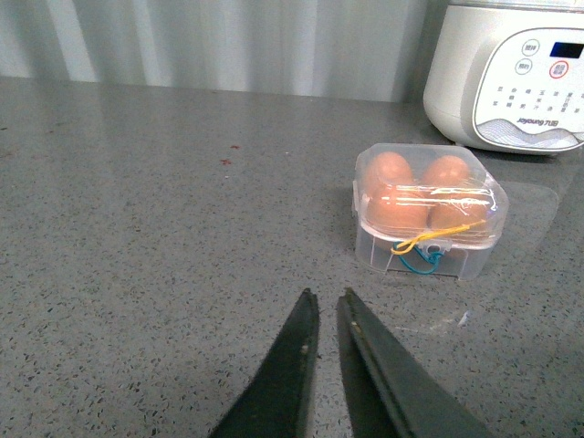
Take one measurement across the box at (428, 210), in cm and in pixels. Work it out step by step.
Real size ~ 10.4 cm
Opposite edges: (352, 207), (506, 214)
Apparent size = sqrt((506 - 352)**2 + (214 - 207)**2) = 154 px
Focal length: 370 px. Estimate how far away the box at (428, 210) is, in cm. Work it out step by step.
Distance = focal length * real size / apparent size = 370 * 10.4 / 154 = 25.0 cm
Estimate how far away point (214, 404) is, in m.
0.177
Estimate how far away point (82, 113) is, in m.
0.550
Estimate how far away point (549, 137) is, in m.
0.433
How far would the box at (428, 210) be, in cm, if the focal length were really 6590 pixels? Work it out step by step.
Distance = focal length * real size / apparent size = 6590 * 10.4 / 154 = 445.0 cm
